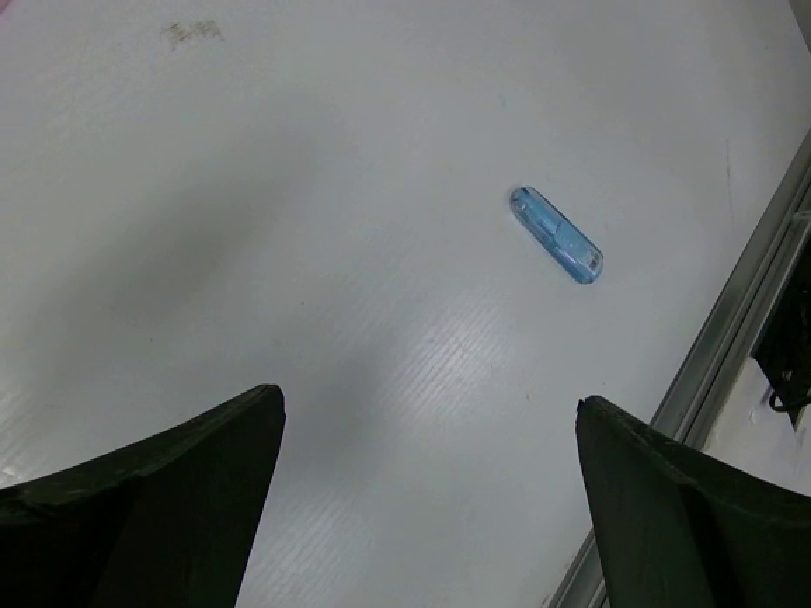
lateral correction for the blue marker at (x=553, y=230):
right 7.4 cm
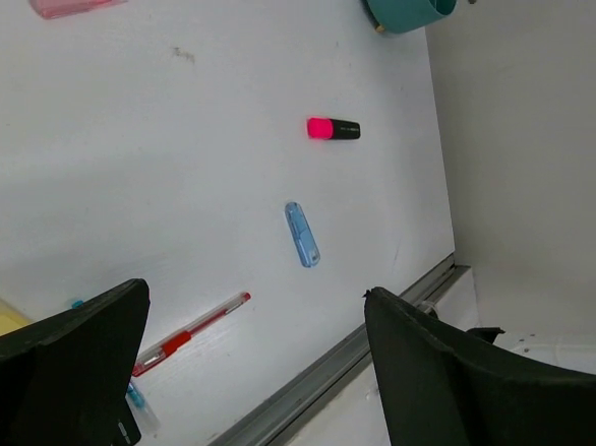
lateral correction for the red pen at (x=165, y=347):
left 9.3 cm
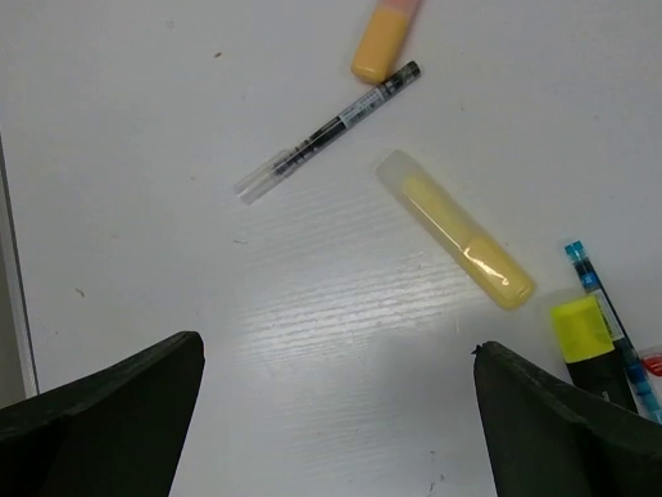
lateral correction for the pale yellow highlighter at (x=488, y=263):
right 8.1 cm
